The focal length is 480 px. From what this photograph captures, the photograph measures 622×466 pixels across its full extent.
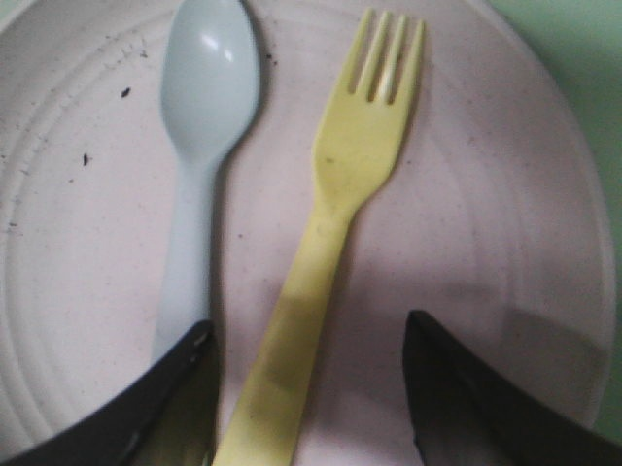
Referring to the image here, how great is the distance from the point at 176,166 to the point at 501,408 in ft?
0.370

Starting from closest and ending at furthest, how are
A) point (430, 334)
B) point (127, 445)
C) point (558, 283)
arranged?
point (127, 445), point (430, 334), point (558, 283)

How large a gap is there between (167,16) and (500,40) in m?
0.097

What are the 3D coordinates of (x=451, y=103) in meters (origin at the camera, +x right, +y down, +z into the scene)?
(0.040, -0.033, 0.135)

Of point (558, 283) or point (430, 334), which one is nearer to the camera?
point (430, 334)

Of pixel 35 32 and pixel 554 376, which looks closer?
pixel 554 376

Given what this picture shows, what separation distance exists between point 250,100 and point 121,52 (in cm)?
4.7

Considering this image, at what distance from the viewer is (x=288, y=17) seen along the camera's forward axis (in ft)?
0.468

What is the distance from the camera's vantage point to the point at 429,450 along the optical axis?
9.8cm

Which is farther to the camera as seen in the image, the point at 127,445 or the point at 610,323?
the point at 610,323

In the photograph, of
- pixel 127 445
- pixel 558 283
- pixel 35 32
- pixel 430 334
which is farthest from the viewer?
pixel 35 32

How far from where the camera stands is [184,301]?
0.458ft

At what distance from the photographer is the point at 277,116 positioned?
0.145 m

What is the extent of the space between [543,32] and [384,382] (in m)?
0.112

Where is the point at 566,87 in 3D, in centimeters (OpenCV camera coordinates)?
(7.5, -3.9, 14.0)

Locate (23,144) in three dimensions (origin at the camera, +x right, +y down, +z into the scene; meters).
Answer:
(-0.091, -0.025, 0.154)

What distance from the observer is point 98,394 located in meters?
0.151

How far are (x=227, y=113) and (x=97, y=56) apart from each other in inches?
1.91

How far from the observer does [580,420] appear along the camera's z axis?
0.112 m

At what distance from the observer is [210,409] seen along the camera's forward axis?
0.334 ft

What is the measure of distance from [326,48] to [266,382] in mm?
98

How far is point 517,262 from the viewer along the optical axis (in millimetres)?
128

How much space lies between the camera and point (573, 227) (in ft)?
0.384
